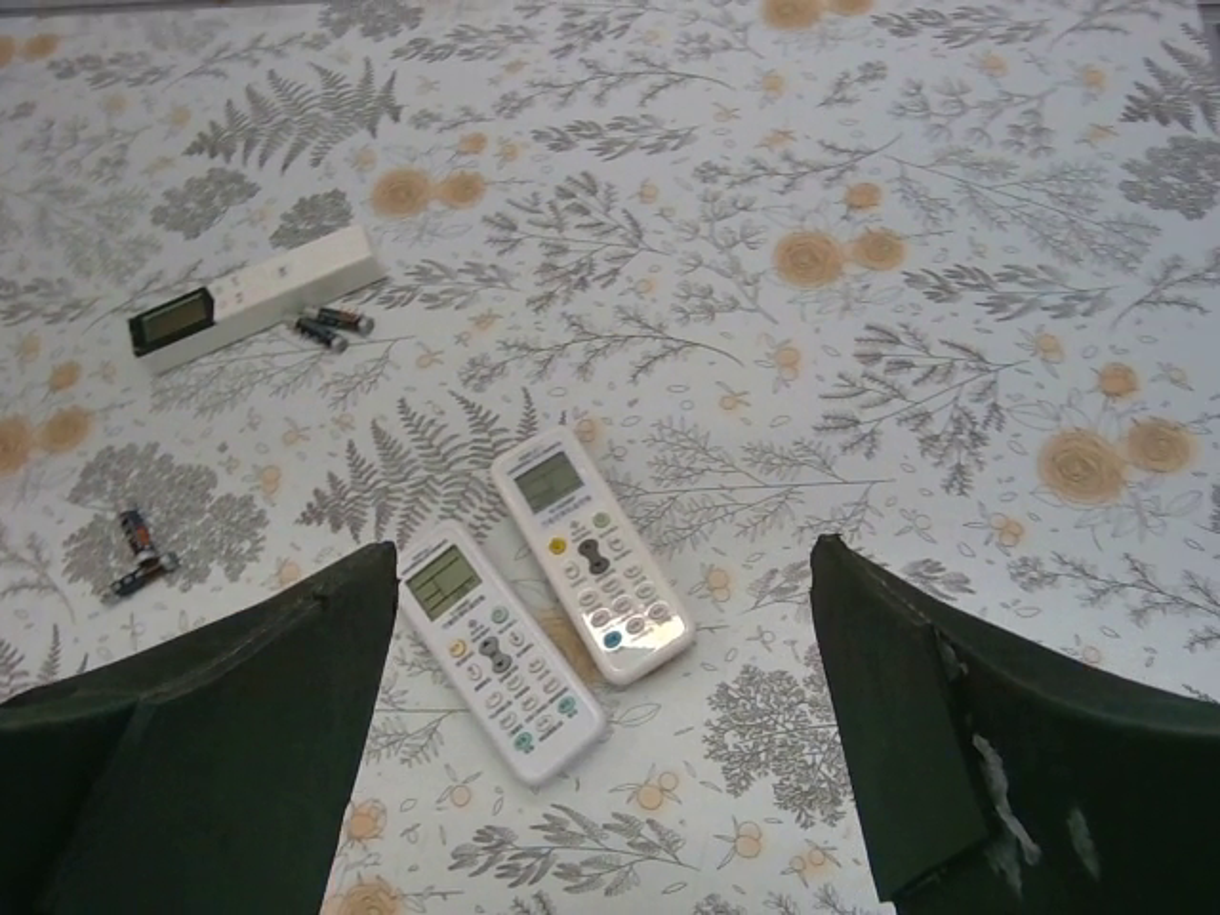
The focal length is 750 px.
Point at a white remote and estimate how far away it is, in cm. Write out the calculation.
Pixel: (527, 696)
Endpoints: (409, 545), (572, 759)
Span in pixels = √((572 − 409)² + (759 − 545)²) = 269 px
Real span ≈ 13.0 cm
Distance = focal length × real span / span in pixels = 750 × 13.0 / 269 = 36.2 cm
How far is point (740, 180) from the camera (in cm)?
45.9
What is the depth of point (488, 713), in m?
0.343
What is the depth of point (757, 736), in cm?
34.7
